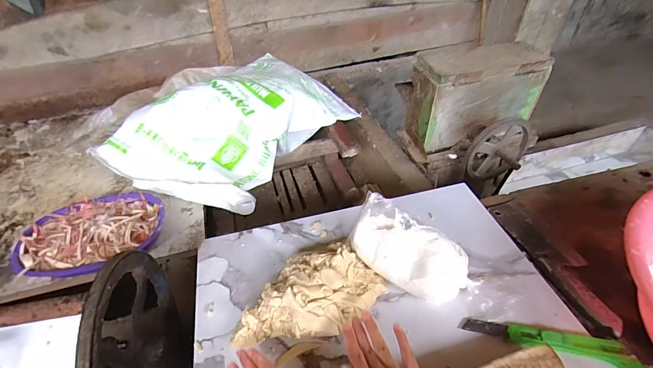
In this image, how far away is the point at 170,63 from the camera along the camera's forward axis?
1310mm

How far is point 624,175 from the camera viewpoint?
0.668m

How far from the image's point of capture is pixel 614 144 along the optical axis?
71.04 inches

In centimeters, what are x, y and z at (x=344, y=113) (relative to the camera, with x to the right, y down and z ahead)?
(5.8, -22.9, 110.5)

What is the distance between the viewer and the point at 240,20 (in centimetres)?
133.1

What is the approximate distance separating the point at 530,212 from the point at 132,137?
93.6cm

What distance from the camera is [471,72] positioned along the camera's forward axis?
0.852 m

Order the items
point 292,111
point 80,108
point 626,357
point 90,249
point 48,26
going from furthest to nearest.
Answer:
point 80,108 → point 48,26 → point 292,111 → point 90,249 → point 626,357

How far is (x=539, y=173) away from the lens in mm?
1784

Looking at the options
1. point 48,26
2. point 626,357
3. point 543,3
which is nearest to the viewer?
point 626,357

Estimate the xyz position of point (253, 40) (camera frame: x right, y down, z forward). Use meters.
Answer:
(-0.302, -0.588, 1.394)

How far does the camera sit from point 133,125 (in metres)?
0.907

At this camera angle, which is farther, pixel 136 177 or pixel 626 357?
pixel 136 177

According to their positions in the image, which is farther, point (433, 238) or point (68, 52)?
point (68, 52)

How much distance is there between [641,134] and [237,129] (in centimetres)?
218.4

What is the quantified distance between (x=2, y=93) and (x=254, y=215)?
98.5 cm

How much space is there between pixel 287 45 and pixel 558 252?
127.8cm

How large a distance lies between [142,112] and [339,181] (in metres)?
0.620

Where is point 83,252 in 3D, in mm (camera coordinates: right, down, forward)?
(-526, 147, 734)

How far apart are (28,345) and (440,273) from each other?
52.9 cm

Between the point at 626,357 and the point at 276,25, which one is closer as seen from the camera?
the point at 626,357

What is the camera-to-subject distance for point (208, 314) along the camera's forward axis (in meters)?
0.475

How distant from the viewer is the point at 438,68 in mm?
859
